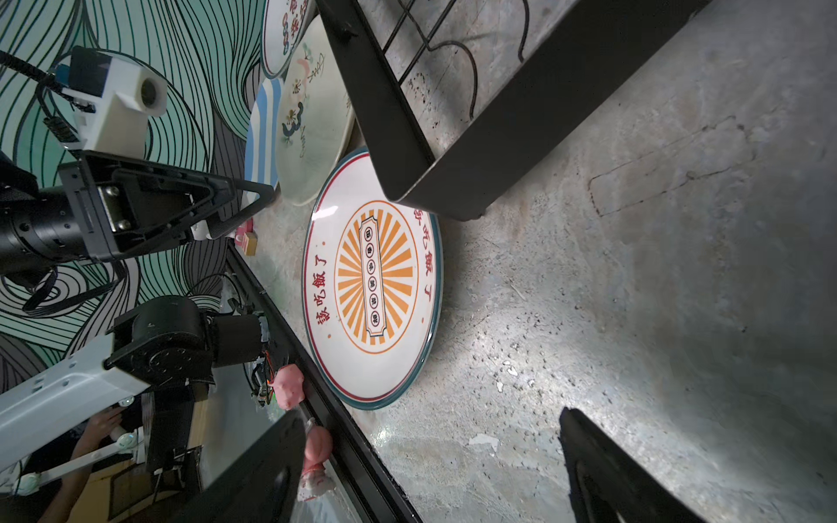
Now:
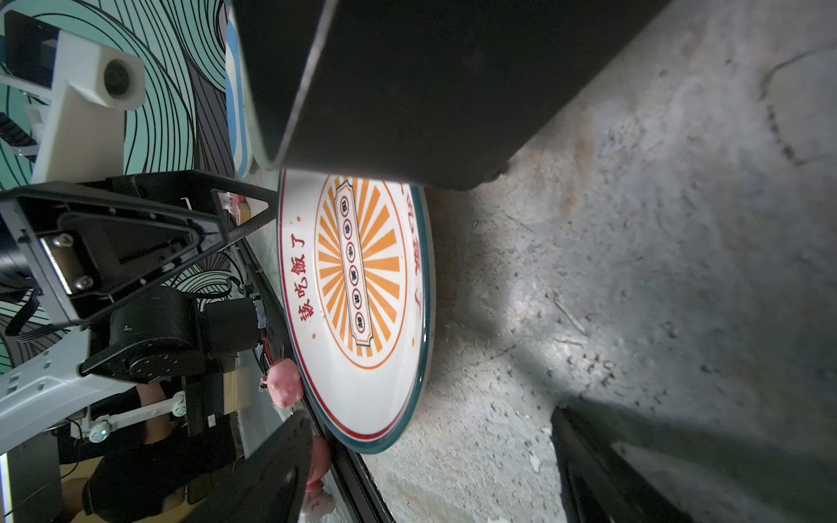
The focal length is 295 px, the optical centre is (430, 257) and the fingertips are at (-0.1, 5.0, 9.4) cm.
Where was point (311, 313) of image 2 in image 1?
[327, 318]
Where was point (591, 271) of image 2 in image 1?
[528, 266]
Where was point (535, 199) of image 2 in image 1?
[500, 230]
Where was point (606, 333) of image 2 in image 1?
[535, 298]
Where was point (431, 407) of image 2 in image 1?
[430, 371]
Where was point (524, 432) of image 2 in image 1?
[493, 368]
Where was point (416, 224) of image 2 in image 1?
[431, 240]
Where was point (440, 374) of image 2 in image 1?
[438, 345]
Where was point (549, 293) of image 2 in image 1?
[507, 281]
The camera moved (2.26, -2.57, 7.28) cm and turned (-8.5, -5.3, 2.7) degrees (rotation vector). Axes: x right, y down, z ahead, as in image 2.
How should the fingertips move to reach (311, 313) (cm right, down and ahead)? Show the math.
Match in image 1: (327, 318)
Lens distortion: small
With the camera's turn undone = (327, 318) rotated by (8.5, 5.3, -2.7) degrees = (360, 276)
Disparity in x = 360 - 311 = 49 px
Pixels from centre = 360 - 430 = -70 px
Depth = (focal length × move right - pixels from centre × move ahead) / disparity = (295 × 2.26 - (-70) × 7.28) / 49 = (666.7 - (-509.6)) / 49 = 1176.3 / 49 = 24.0 cm
Right of the camera ≈ -9.8 cm
Down from the camera ≈ 4.3 cm
Offset = (right, down, depth) - fingertips = (-9.8, 4.3, 24.0) - (-0.1, 5.0, 9.4) = (-9.7, -0.7, 14.6) cm
Between the fingers? no
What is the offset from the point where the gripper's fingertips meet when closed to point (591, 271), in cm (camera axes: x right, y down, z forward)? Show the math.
Match in image 1: (528, 266)
Lens distortion: small
With the camera's turn undone = (528, 266) rotated by (8.5, 5.3, -2.7) degrees = (560, 216)
Disparity in y = 216 - 271 = -55 px
Pixels from centre = 216 - 257 = -41 px
Depth = (focal length × move down - pixels from centre × move ahead) / disparity = (295 × (-2.57) - (-41) × 7.28) / (-55) = (-758.15 - (-298.48)) / (-55) = -459.67 / (-55) = 8.4 cm
Right of the camera = (x - centre x) × depth / focal length = (591 - 430) × 8.4 / 295 = 4.6 cm
Down from the camera = (y - centre y) × depth / focal length = (271 - 257) × 8.4 / 295 = 0.4 cm
Offset = (right, down, depth) - fingertips = (4.6, 0.4, 8.4) - (-0.1, 5.0, 9.4) = (4.7, -4.6, -1.0) cm
Between the fingers? no
